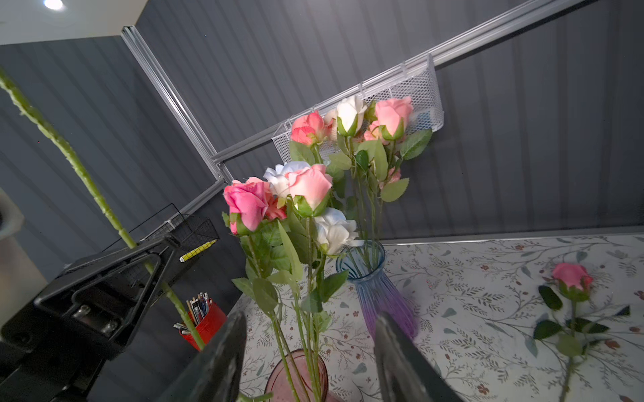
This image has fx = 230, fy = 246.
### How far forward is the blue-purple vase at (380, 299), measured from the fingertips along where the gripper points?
Roughly 24.3 centimeters

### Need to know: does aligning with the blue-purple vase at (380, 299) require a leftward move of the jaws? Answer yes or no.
No

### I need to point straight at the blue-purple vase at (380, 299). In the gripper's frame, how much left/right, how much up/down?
Right: 13.9 centimeters, down: 27.8 centimeters

